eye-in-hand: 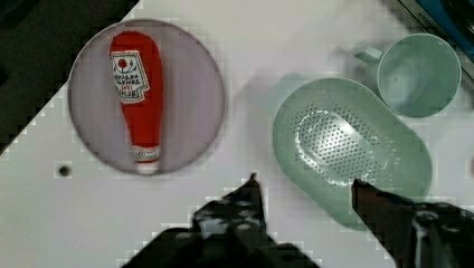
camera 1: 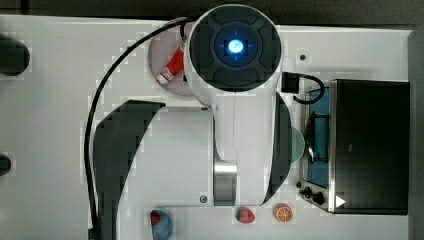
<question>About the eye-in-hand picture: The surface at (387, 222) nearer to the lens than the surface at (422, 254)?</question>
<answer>no</answer>
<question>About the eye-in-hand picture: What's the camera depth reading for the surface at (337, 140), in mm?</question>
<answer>557</answer>
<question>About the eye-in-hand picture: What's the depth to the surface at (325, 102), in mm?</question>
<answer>540</answer>
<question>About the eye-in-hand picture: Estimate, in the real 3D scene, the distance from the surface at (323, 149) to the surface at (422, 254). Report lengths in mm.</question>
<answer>444</answer>
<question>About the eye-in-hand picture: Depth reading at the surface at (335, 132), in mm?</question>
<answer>556</answer>
